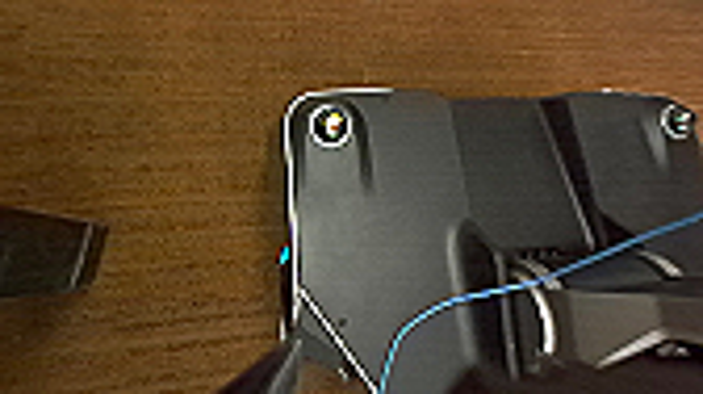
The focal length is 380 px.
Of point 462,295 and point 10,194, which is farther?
point 10,194

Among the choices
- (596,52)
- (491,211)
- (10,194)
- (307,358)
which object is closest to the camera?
(307,358)

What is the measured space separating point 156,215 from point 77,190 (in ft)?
0.479

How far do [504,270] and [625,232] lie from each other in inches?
9.12

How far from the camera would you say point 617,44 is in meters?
0.941

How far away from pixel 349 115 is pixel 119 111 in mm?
501

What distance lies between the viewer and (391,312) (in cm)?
43.0

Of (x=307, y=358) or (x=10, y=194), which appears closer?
(x=307, y=358)

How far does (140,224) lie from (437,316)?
56.1cm

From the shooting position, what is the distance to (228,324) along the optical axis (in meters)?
0.694

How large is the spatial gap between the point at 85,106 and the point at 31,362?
457mm

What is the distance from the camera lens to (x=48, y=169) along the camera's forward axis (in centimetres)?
68.9

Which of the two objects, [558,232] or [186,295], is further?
[186,295]

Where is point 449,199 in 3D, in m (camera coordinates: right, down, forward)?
(0.125, 0.002, 0.481)

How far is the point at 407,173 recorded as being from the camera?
19.03 inches

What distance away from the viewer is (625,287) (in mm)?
359

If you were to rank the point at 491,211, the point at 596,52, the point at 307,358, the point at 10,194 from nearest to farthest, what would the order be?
1. the point at 307,358
2. the point at 491,211
3. the point at 10,194
4. the point at 596,52

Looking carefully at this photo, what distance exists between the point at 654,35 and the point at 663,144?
22.77 inches

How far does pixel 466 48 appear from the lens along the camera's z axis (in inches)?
34.06

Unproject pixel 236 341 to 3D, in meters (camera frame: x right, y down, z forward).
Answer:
(-0.209, 0.262, 0.690)

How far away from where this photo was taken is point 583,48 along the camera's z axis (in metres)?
0.915

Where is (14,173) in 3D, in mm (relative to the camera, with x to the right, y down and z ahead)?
(-605, -42, 682)

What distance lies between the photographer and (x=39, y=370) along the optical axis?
0.639 meters
